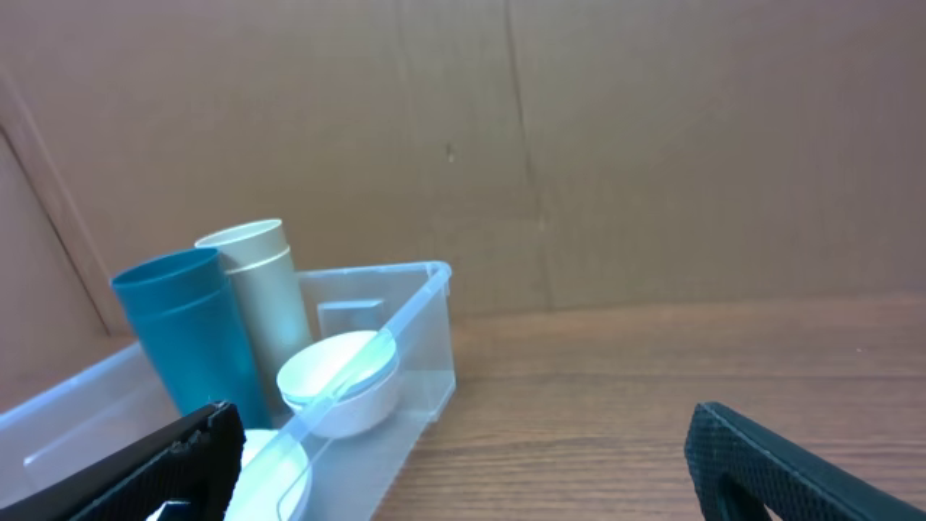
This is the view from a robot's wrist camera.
Prompt: Tell me the along-axis distance from the gripper's tips to the blue cup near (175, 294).
A: 16.6cm
B: 27.4cm
Response: B: 27.4cm

Prompt: How should I move, left or right, to get my gripper in line with the blue cup?
A: left
B: right
Response: A: left

